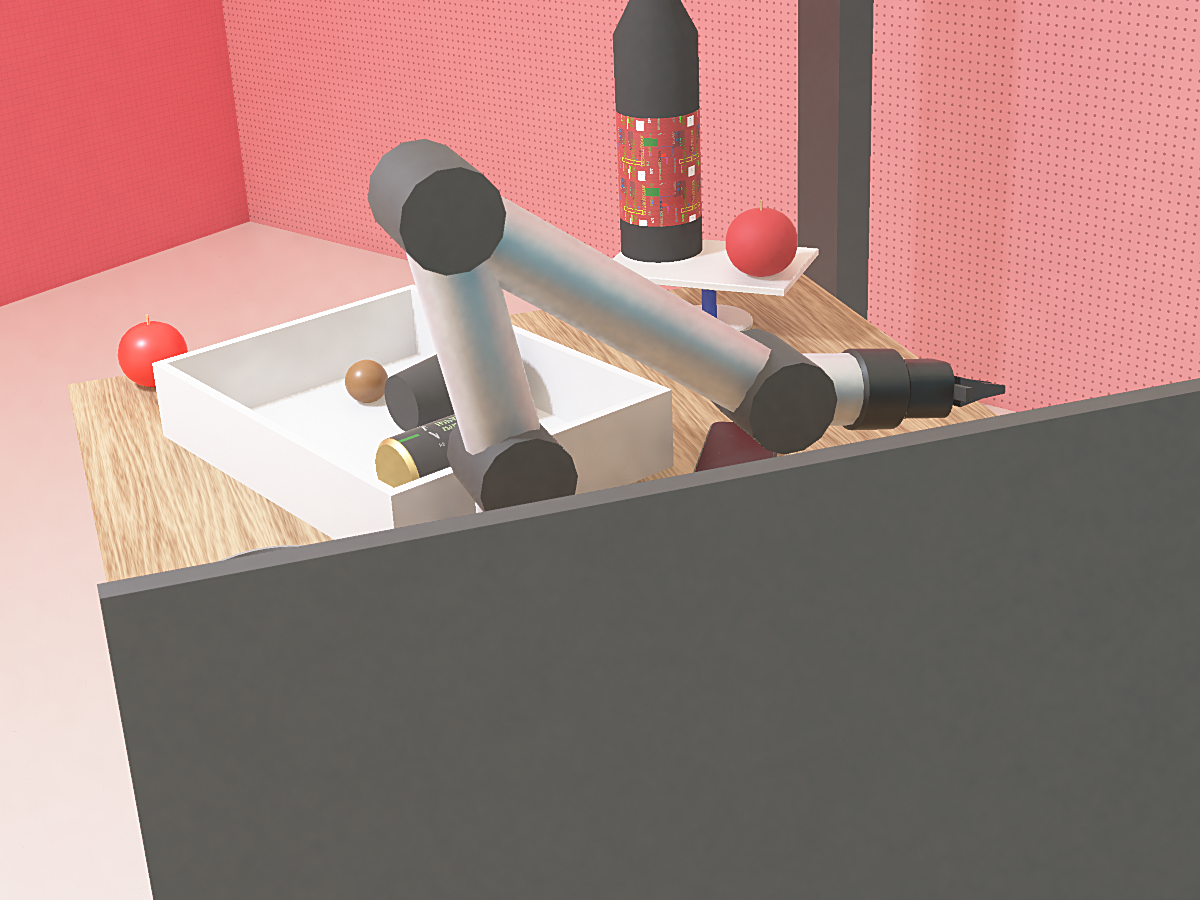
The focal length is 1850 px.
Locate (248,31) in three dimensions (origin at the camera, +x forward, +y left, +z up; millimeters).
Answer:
(5265, 1002, 1194)

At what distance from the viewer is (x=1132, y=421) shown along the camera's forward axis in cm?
132.1

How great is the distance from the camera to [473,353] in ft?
4.44

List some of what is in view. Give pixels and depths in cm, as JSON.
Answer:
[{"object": "ball", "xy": [366, 381], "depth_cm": 179.4}]

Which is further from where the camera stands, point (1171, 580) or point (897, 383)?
point (897, 383)

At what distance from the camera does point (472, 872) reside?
128.6 cm

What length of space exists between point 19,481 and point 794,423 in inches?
111.75

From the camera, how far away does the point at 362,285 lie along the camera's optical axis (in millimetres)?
4997

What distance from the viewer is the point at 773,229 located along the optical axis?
1856 millimetres

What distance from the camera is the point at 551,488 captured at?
140.4cm

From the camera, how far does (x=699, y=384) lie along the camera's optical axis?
4.764 ft

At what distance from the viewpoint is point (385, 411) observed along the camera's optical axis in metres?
1.80

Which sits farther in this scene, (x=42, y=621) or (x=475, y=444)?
(x=42, y=621)

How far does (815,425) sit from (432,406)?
0.39m

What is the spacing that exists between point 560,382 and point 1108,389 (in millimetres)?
2414

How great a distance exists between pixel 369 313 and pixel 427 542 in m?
0.74

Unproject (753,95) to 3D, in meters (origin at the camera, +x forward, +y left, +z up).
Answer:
(4.211, -0.350, 0.809)

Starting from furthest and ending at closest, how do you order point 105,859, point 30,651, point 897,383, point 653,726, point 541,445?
1. point 30,651
2. point 105,859
3. point 897,383
4. point 541,445
5. point 653,726
